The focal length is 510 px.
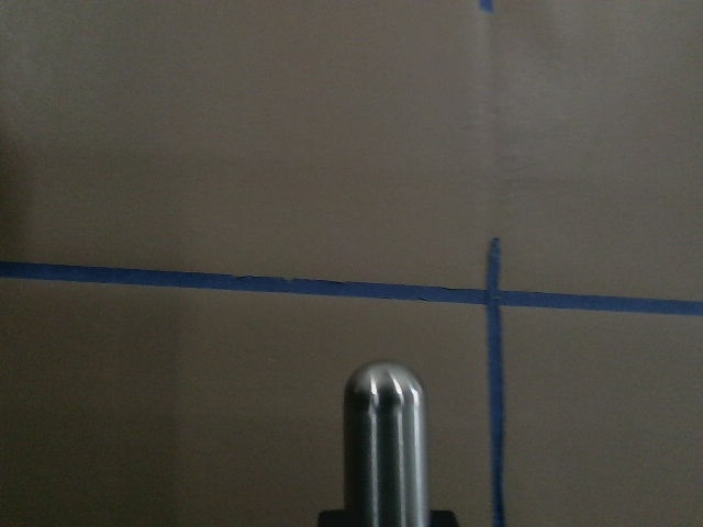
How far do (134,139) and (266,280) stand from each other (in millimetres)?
128

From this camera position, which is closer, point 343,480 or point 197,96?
point 343,480

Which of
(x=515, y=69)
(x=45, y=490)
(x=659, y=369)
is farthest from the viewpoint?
(x=515, y=69)

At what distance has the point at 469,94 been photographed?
1.205 ft

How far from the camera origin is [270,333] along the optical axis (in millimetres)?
325

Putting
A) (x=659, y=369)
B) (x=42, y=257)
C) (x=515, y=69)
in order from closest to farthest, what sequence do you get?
(x=42, y=257)
(x=659, y=369)
(x=515, y=69)

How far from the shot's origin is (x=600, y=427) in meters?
0.335

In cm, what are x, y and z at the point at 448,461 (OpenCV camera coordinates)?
(6.1, 12.3, 32.2)

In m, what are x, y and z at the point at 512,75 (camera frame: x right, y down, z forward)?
(0.117, -0.140, 0.373)

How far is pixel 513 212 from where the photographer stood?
0.355 metres

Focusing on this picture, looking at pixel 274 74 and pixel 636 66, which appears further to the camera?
pixel 636 66

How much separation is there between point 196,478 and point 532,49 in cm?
37.4

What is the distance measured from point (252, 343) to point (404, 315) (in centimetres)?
10.0

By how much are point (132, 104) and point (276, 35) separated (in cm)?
11.0

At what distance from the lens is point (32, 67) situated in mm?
338

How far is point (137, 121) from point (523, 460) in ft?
1.100

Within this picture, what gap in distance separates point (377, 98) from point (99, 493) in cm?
30.8

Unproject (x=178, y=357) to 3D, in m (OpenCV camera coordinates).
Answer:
(-0.108, 0.056, 0.317)

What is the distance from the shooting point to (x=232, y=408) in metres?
0.315

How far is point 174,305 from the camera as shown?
322mm

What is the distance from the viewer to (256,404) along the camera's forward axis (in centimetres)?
31.7

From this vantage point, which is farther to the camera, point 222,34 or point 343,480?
point 222,34

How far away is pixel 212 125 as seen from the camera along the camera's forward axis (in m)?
0.344
